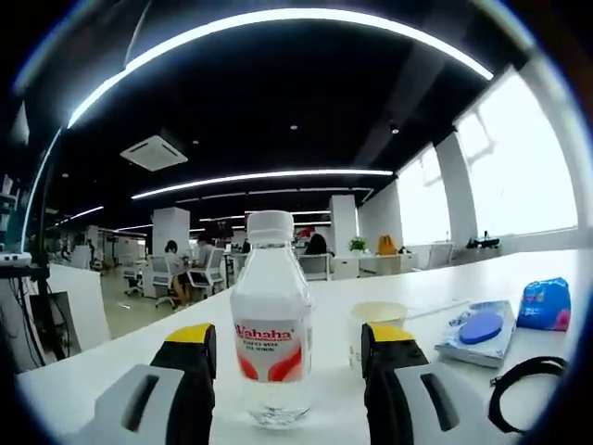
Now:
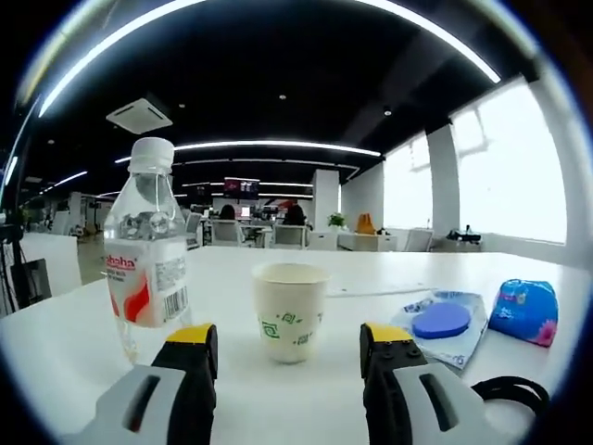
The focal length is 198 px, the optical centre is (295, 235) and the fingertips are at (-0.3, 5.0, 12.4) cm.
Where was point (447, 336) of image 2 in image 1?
[486, 339]
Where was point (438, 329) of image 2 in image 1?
[479, 335]
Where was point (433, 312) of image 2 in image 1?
[472, 323]
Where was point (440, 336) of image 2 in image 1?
[481, 340]
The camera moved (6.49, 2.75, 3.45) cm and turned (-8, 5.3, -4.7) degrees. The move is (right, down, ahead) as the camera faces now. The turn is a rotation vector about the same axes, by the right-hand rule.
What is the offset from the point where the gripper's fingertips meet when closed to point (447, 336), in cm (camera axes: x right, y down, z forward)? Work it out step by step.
In image 1: (486, 339)
Lens distortion: too large to triangulate
Depth by eye ≈ 14.1 cm
Right of the camera ≈ 16.0 cm
Down from the camera ≈ 10.8 cm
Offset = (right, down, depth) - fingertips = (16.0, 10.8, 14.1) - (-0.3, 5.0, 12.4) = (16.3, 5.8, 1.7) cm
Would the fingertips close on that exact spot? no
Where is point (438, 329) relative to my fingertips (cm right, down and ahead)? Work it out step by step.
In image 1: (479, 335)
Lens distortion: too large to triangulate
Depth by eye ≈ 15.2 cm
Right of the camera ≈ 15.4 cm
Down from the camera ≈ 10.1 cm
Offset = (right, down, depth) - fingertips = (15.4, 10.1, 15.2) - (-0.3, 5.0, 12.4) = (15.7, 5.1, 2.8) cm
Would the fingertips close on that exact spot? no
